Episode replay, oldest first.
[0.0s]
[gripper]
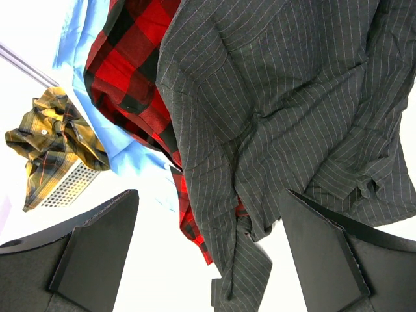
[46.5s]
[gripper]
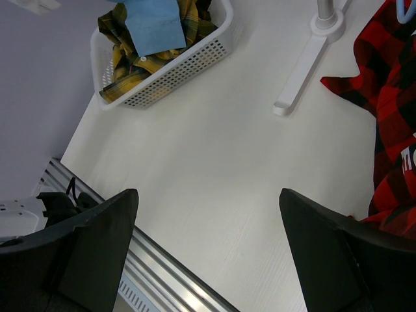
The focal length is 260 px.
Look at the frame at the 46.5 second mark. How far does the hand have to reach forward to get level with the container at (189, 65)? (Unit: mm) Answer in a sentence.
Projected onto the approach axis, the distance from the fingertips to the container at (189, 65) comes to 416 mm.
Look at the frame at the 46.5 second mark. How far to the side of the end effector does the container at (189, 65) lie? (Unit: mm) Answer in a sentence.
The lateral offset of the container at (189, 65) from the gripper fingertips is 43 mm left.
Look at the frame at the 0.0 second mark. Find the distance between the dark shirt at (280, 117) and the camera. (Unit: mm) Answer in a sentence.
Along the camera's viewing axis, the dark shirt at (280, 117) is 416 mm out.
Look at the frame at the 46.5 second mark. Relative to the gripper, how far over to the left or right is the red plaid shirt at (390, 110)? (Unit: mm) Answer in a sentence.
The arm's lateral step to align the jaws with the red plaid shirt at (390, 110) is 229 mm right.
